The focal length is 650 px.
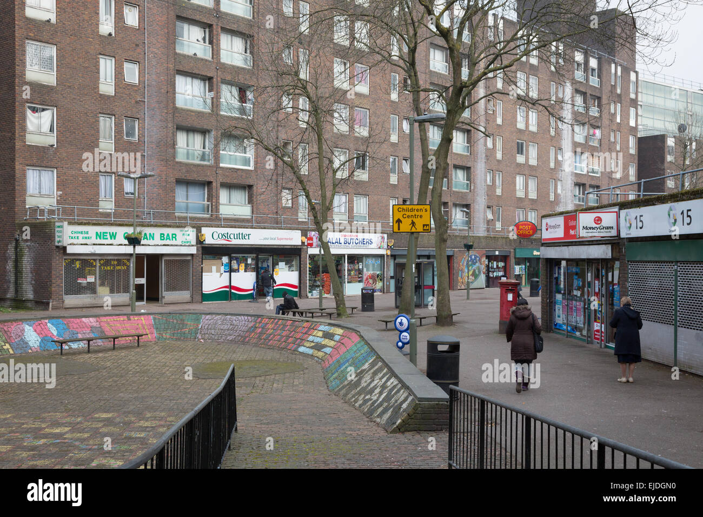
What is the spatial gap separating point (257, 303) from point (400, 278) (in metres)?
8.48

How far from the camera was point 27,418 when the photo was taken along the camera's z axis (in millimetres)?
10031

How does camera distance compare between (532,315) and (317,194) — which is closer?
(532,315)

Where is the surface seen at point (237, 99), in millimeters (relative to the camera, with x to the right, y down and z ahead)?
(-6166, -8597, 35344)

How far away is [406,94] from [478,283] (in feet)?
51.8

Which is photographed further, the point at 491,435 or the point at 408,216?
the point at 408,216

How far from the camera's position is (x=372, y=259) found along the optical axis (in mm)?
44500

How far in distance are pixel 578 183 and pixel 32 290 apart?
5087cm

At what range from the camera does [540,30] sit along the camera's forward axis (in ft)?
66.9

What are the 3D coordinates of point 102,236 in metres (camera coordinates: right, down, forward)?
(-11.90, -1.05, 31.17)

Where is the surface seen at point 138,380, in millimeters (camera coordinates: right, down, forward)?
(-4461, 2557, 13680)

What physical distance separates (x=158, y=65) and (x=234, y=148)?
6.25 m

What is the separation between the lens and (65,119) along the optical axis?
3180cm

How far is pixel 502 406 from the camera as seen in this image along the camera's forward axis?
583 centimetres

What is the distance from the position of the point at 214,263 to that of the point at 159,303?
12.6ft

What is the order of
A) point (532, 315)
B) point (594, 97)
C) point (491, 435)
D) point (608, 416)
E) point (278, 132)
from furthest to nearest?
1. point (594, 97)
2. point (278, 132)
3. point (532, 315)
4. point (608, 416)
5. point (491, 435)

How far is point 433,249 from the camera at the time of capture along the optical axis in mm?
47062

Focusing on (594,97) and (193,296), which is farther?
(594,97)

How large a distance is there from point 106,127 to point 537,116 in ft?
127

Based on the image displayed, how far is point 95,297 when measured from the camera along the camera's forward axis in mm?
31516

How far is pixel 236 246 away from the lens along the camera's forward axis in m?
36.8

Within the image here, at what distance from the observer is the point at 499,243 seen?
176 ft
